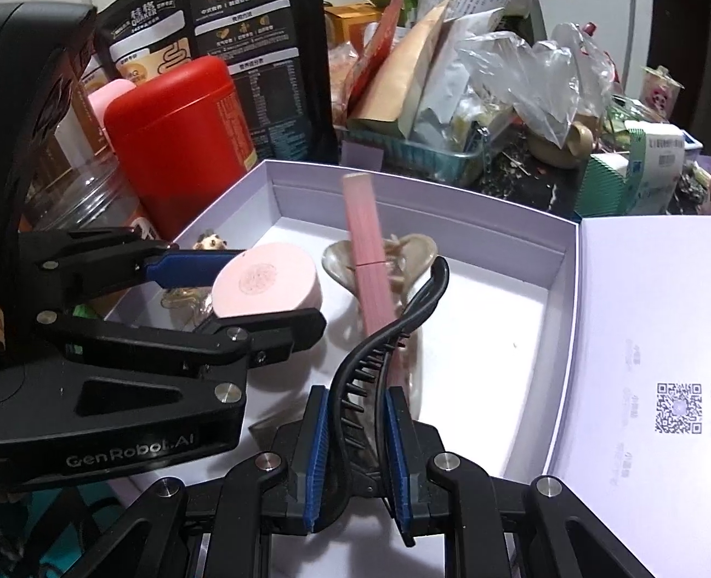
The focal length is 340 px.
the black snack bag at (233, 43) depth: 22.2 cm
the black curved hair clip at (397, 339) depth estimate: 11.9 cm
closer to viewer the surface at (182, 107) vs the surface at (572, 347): the surface at (572, 347)
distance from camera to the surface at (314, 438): 8.5 cm
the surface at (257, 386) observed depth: 17.9 cm
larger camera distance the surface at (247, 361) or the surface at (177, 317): the surface at (177, 317)
